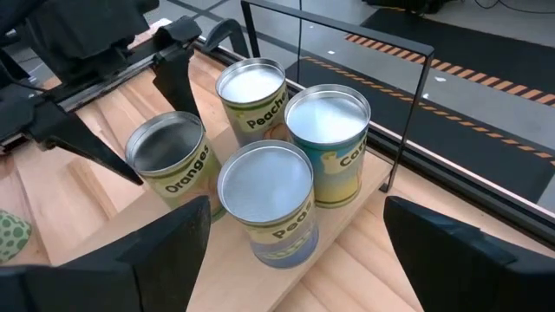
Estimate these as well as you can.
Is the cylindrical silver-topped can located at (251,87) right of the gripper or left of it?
Left

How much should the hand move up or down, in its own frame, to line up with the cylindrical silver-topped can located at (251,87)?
24 mm up

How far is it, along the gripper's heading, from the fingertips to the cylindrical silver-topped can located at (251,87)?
174 mm

